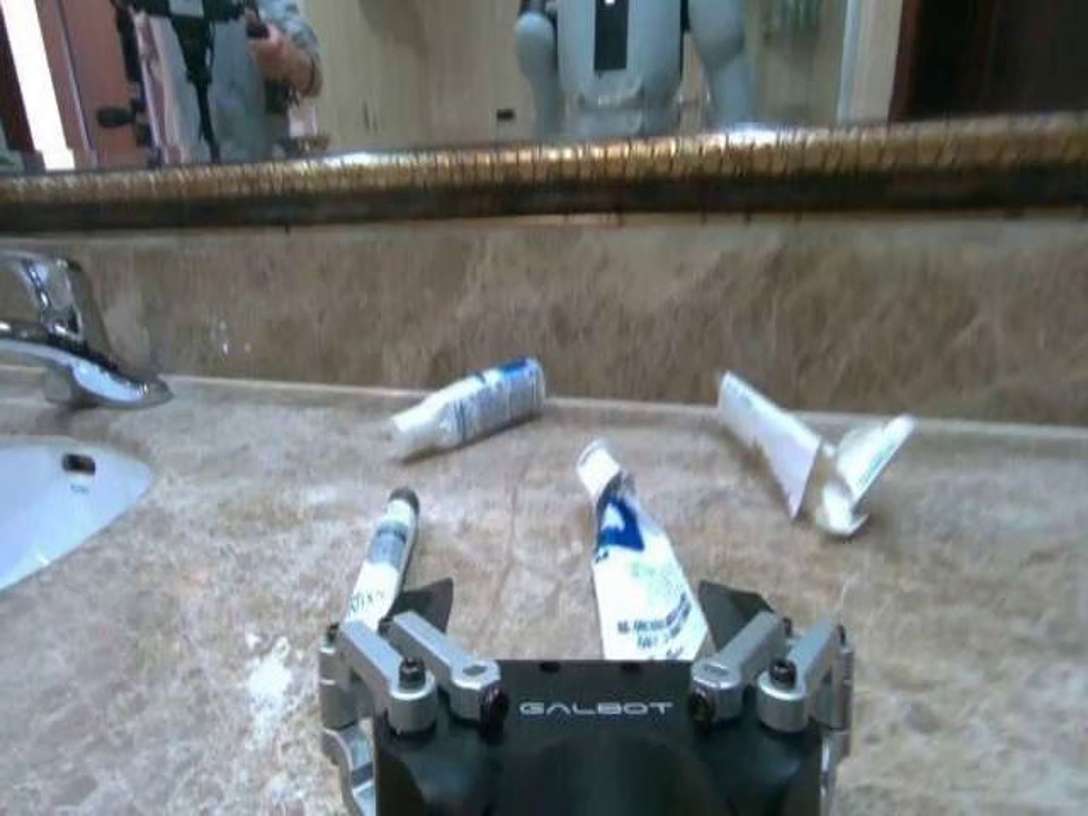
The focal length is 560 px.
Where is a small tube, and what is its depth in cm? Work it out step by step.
Position in the image: (379, 582)
Opposite edges: (368, 551), (407, 564)
Size in pixels = sqrt((407 - 368)**2 + (564 - 551)**2) = 41 px
Actual size ~ 2.1 cm
Depth = focal length * actual size / size in pixels = 560 * 2.1 / 41 = 28.7 cm
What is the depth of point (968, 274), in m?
0.43
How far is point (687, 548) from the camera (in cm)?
32.9
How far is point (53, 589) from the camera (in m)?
0.32
